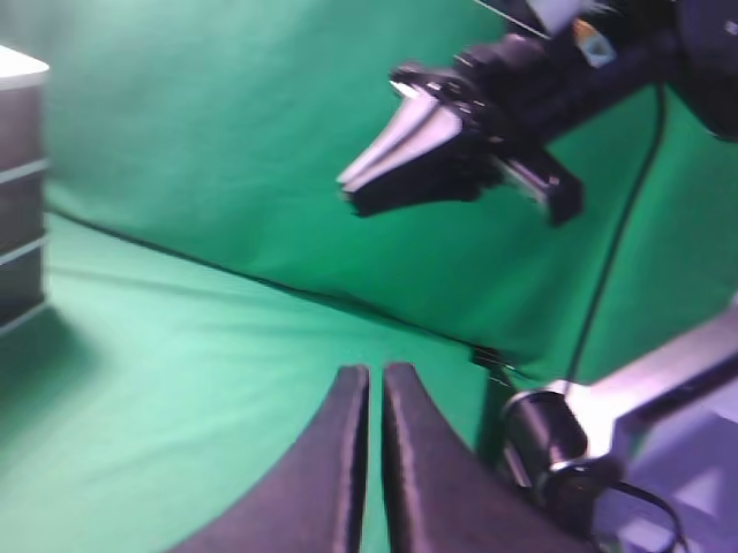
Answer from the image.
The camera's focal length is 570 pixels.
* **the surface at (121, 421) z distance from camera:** 585 mm
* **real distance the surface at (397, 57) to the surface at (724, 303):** 490 mm
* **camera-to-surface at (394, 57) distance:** 643 mm
